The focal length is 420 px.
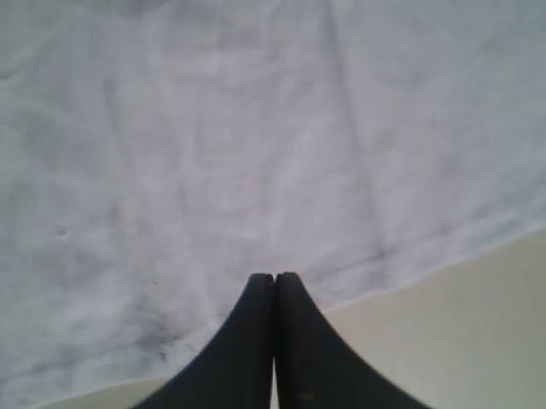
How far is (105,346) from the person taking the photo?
0.229 m

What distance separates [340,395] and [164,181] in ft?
0.553

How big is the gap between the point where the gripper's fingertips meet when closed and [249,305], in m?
0.026

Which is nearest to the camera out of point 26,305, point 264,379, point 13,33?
point 264,379

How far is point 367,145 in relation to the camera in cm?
22.3

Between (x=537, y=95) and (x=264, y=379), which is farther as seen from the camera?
(x=537, y=95)

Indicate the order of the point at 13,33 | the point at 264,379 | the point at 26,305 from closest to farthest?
the point at 264,379
the point at 13,33
the point at 26,305

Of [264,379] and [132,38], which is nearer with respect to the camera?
[264,379]

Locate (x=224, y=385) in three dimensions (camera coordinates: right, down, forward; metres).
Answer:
(-0.007, 0.031, 0.066)

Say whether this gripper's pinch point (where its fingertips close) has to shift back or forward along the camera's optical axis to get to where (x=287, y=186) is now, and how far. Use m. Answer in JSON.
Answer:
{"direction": "forward", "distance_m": 0.103}

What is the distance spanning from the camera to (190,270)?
0.743ft

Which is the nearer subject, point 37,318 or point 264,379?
point 264,379

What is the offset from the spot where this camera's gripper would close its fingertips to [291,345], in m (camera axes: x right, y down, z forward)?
(0.002, -0.004, -0.040)

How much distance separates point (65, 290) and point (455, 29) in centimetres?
24.2

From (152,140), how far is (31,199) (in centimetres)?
6.6

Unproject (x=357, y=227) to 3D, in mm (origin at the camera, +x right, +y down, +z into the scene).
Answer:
(47, 21, 232)

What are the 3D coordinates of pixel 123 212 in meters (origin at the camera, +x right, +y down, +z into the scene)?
(-0.076, 0.012, 0.216)

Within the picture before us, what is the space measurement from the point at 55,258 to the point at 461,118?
0.224 m

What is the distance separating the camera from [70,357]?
0.228m

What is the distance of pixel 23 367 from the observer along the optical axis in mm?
227

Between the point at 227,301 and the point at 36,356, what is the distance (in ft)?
0.344

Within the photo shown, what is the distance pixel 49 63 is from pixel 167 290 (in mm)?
125

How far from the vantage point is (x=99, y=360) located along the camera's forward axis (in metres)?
0.230

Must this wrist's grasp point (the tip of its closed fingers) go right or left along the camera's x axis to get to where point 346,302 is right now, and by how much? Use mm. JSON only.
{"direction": "right", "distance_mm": 41}

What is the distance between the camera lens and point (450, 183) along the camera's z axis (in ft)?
0.764

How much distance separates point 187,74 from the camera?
204 mm

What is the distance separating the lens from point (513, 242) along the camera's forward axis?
0.801 ft
